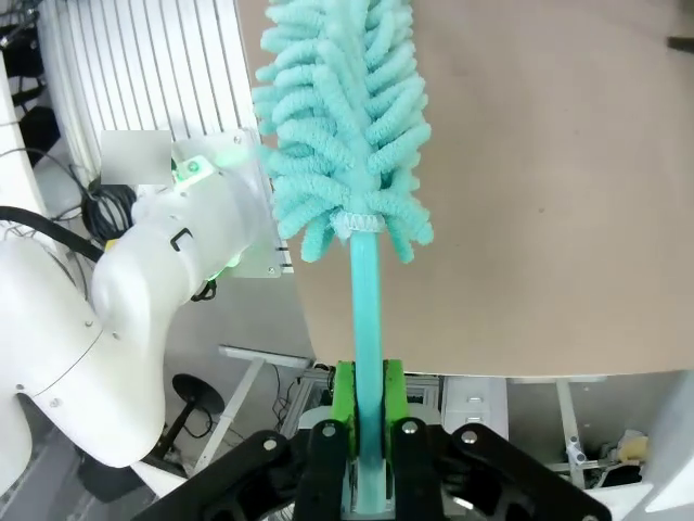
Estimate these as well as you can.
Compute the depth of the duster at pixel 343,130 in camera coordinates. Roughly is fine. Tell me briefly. That's 119 mm.
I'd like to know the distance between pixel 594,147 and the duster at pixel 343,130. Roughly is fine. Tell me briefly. Estimated: 288 mm.
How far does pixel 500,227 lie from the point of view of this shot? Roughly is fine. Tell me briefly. About 353 mm from the camera.
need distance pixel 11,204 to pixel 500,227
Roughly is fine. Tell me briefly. Close to 837 mm.
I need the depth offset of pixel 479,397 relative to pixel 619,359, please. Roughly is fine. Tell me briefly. That's about 1053 mm.
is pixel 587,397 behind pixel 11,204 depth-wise yes
